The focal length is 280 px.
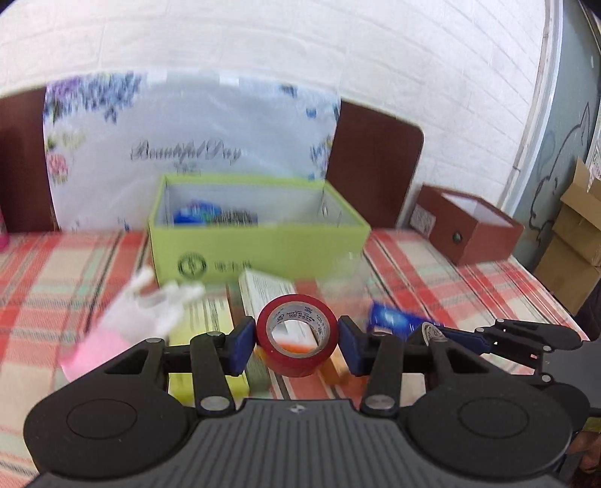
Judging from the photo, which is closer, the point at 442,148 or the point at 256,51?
the point at 256,51

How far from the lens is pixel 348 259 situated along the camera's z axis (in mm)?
320

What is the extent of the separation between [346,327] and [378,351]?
0.035m

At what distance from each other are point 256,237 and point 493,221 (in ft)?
2.288

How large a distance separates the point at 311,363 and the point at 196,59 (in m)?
0.427

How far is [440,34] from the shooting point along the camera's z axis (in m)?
0.392

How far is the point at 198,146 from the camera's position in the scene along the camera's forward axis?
385 mm

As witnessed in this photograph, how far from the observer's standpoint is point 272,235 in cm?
32.7

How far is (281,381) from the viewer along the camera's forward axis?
0.843ft

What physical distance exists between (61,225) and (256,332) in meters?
0.461

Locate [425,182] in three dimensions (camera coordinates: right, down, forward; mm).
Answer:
(313, -174, 612)

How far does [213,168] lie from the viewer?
41.3cm

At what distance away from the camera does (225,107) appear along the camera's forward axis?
1.198ft

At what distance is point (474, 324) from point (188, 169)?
1.746 ft

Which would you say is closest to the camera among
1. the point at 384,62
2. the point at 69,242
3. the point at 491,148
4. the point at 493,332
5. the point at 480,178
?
the point at 493,332

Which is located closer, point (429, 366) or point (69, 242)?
point (429, 366)

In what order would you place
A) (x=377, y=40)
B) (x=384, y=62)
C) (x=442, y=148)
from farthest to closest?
(x=442, y=148)
(x=384, y=62)
(x=377, y=40)

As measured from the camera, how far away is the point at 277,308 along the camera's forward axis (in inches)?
5.72

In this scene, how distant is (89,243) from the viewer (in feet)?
1.159

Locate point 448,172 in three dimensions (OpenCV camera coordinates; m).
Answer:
(0.388, -0.208, 0.617)

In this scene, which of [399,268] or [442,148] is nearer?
[399,268]

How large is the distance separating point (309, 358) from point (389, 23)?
557 millimetres

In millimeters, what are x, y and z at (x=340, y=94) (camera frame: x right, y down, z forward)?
(76, -281, 430)
